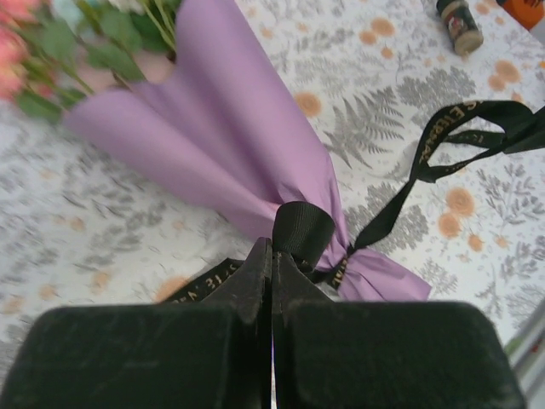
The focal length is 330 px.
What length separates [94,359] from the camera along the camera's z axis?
0.101ft

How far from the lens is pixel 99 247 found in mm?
334

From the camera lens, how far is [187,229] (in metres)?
0.356

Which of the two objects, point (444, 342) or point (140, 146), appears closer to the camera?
point (444, 342)

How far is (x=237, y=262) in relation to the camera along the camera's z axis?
34.8 cm

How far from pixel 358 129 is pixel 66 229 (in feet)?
1.195

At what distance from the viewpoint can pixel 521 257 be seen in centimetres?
41.5

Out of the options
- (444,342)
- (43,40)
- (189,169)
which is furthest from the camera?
(43,40)

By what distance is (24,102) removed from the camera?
356 millimetres

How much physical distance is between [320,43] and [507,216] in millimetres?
352

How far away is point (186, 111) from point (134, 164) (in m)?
0.102

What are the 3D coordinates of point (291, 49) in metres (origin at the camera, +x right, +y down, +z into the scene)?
(0.032, -0.222, 0.476)

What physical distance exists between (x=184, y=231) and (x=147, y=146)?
10.2 centimetres

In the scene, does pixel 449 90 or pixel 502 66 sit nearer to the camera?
pixel 449 90

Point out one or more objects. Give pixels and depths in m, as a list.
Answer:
- paper (230, 128): 0.352 m
- ribbon (303, 230): 0.142 m

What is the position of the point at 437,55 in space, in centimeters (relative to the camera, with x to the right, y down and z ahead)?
(26.8, -23.8, 52.6)

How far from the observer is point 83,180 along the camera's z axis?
35.5cm

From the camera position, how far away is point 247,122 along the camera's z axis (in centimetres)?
33.1
